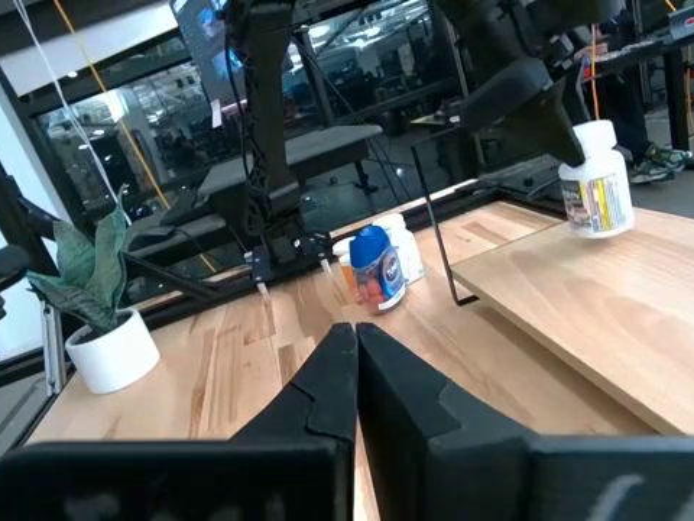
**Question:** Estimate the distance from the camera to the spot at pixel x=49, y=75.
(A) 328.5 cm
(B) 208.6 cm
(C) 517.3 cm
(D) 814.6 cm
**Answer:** (A)

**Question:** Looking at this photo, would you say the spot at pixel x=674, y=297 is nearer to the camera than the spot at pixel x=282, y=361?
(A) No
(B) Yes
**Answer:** (B)

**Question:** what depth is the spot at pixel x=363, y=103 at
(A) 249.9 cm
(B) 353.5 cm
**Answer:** (B)

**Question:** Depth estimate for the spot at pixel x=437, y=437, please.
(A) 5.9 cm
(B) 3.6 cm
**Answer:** (A)

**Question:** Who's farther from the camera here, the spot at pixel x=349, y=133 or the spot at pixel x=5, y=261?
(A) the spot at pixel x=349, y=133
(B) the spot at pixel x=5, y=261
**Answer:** (A)

